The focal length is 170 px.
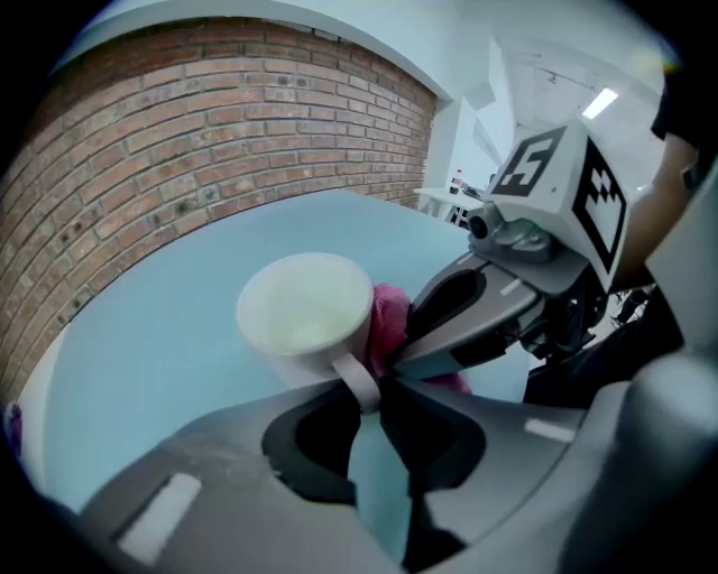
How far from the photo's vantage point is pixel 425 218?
47.2 cm

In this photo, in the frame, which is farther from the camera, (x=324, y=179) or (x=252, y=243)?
(x=324, y=179)

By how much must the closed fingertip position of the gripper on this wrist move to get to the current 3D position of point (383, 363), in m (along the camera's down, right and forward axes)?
(-0.001, 0.007, 0.008)

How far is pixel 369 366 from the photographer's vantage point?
0.371ft

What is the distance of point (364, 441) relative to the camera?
11.2 cm

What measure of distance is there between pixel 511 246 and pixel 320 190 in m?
0.754

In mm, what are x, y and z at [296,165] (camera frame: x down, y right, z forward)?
(-472, -245, 521)

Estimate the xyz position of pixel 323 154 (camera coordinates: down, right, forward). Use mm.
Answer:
(-556, -157, 563)

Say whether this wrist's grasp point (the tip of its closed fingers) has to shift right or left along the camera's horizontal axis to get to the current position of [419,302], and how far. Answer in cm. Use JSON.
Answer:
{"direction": "right", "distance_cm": 4.1}

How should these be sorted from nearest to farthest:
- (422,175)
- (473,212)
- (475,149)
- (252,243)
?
(473,212) < (252,243) < (422,175) < (475,149)

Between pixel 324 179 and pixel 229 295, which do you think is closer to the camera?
pixel 229 295

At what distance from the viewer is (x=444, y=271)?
141 mm

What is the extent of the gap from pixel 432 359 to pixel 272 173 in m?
0.694

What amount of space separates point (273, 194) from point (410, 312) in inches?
25.50

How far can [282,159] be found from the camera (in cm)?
47.2

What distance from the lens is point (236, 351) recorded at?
0.156 m

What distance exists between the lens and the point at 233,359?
150mm

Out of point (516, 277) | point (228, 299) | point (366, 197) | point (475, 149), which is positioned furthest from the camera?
point (475, 149)

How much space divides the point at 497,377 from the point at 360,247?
0.295m

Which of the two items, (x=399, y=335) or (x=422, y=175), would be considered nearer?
(x=399, y=335)

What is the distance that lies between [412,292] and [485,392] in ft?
0.508

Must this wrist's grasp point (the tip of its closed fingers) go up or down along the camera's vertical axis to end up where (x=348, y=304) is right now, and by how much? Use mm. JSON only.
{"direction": "up", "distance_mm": 46}

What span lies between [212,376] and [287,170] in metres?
0.661

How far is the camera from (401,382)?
0.096 meters

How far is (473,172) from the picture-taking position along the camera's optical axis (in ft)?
5.595

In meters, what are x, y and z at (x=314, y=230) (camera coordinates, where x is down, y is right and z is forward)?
(-0.141, -0.110, 0.368)

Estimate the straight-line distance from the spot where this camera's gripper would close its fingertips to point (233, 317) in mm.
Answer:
192
